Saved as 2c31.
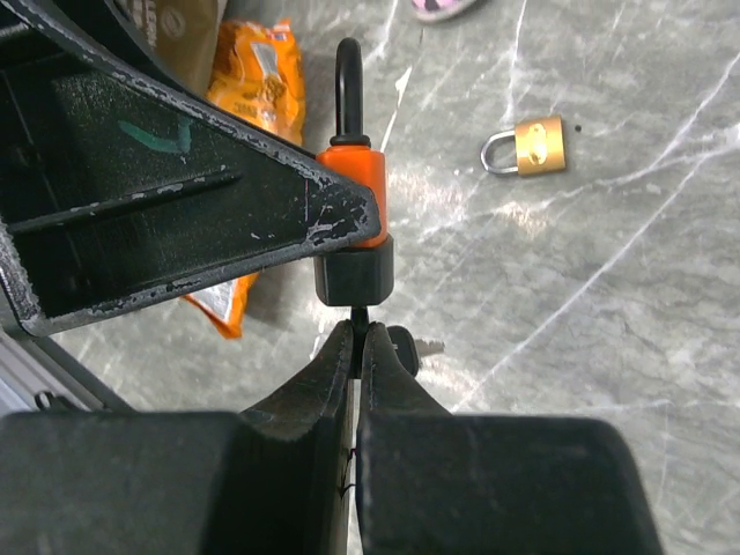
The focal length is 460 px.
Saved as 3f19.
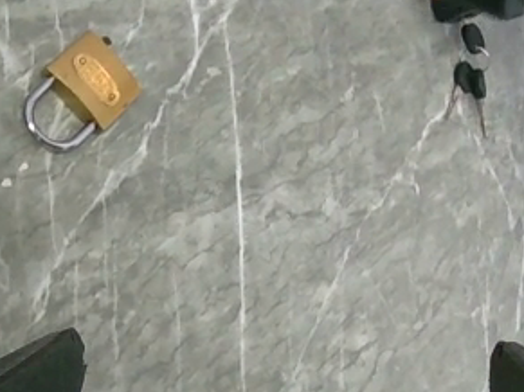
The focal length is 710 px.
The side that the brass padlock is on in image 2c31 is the right.
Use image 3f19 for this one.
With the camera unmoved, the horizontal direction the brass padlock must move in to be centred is right.
